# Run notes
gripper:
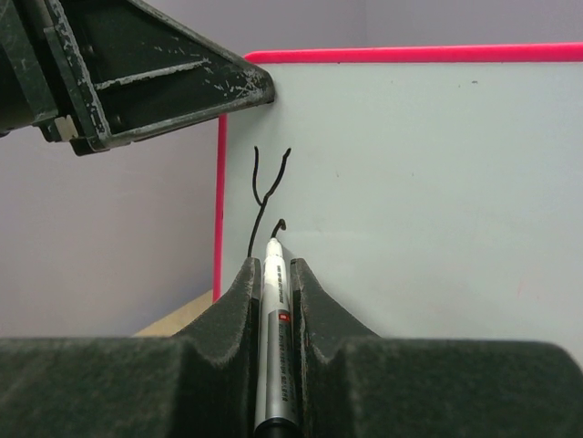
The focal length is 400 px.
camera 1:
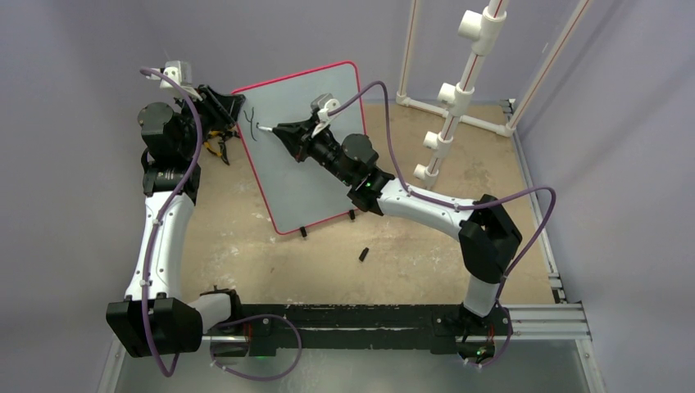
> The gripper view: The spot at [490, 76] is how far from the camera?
about 147 mm
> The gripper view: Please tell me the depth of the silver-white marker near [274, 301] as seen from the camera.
about 115 mm
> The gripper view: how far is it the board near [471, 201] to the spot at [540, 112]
about 39 mm
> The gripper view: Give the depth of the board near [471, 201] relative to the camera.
about 158 mm
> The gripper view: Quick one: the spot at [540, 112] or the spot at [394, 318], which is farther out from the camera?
the spot at [394, 318]
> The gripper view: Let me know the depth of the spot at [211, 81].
about 185 mm
